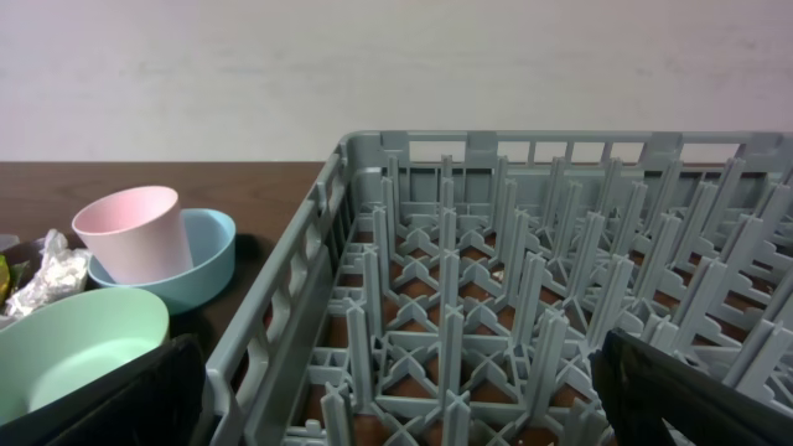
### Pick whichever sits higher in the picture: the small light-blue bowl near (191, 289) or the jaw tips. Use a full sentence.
The small light-blue bowl near (191, 289) is higher in the picture.

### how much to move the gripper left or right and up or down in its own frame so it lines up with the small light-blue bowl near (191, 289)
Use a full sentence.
The alignment correction needed for the small light-blue bowl near (191, 289) in the gripper's frame is 17.0 cm left and 12.0 cm down.

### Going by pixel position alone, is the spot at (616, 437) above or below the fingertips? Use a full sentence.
The spot at (616, 437) appears below the fingertips in the shot.

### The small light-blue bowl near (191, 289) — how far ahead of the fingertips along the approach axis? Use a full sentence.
The remaining forward travel before the fingers are even with the small light-blue bowl near (191, 289) is 20.8 cm.

